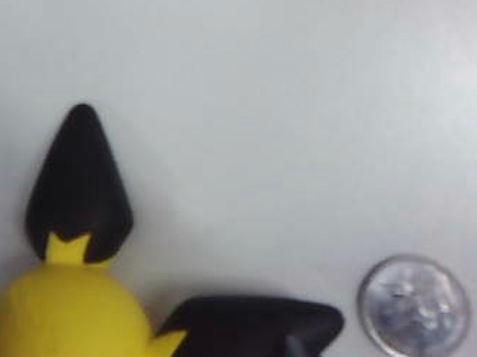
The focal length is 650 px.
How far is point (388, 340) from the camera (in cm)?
11.5
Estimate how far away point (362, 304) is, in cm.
11.7
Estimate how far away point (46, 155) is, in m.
0.131
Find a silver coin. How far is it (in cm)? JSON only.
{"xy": [417, 308], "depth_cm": 11.5}
